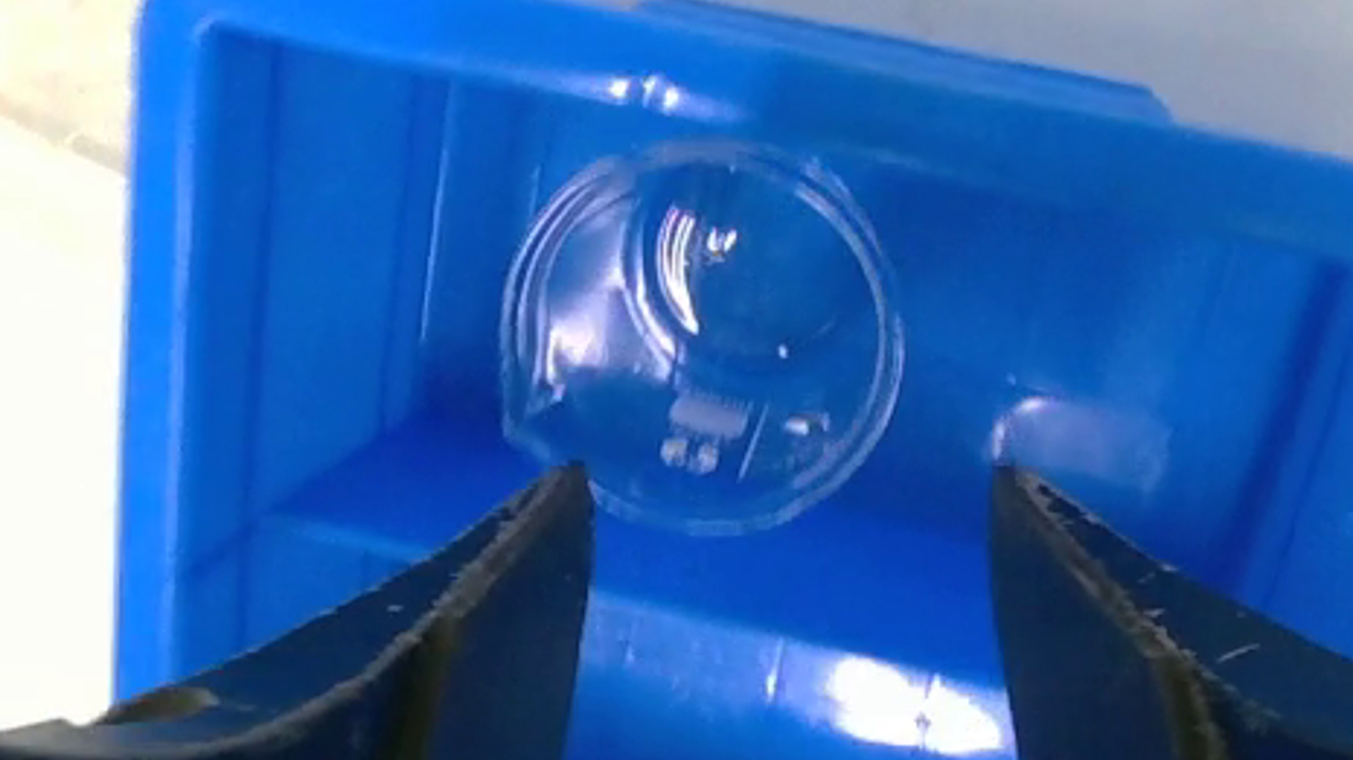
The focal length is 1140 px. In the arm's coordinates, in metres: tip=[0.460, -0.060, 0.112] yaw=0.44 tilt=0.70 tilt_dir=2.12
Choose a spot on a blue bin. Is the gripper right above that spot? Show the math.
Blue bin: at (1348, 385)
Spot straight below the gripper: (830, 367)
Offset right in the image ≈ 0.095 m
Offset up in the image ≈ 0.000 m
Image right, in the arm's axes = (cos(yaw), sin(yaw)) = (cos(0.44), sin(0.44)) = (0.905, 0.426)
Image up, in the arm's axes = (-sin(yaw), cos(yaw)) = (-0.426, 0.905)
Move = offset right × image right + offset up × image up = 0.095 × (0.905, 0.426) + 0.000 × (-0.426, 0.905) = (0.086, 0.040) m
Goal = tip + move = (0.460, -0.060) + (0.086, 0.040) = (0.546, -0.020) m
Distance to move = √(0.086² + 0.040²) = 0.095 m
Lined up (within 0.02 m)? 0.095 ≥ 0.02, so no
